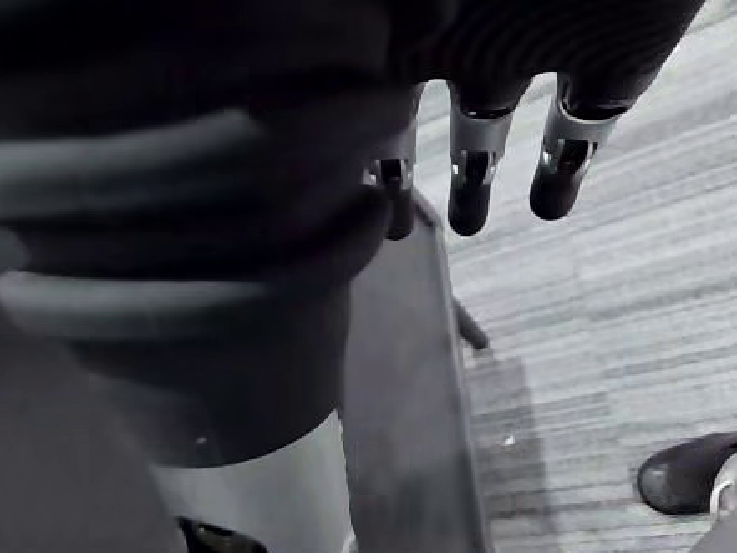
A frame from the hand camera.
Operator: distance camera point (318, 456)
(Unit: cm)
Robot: roughly 6.4cm
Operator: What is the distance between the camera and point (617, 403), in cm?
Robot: roughly 55.0cm
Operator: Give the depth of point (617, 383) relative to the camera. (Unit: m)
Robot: roughly 0.557m
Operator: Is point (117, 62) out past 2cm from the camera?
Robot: yes
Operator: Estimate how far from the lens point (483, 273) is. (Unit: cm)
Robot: roughly 69.5cm
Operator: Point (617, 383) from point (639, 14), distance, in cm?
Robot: roughly 57.5cm
